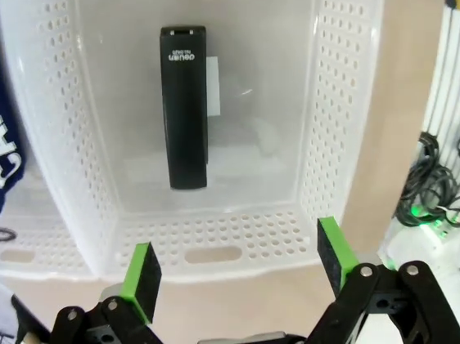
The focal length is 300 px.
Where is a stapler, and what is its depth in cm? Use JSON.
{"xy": [186, 106], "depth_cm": 19.4}
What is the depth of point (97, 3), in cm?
18.6
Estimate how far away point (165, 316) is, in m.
0.42
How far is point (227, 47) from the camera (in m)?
0.22
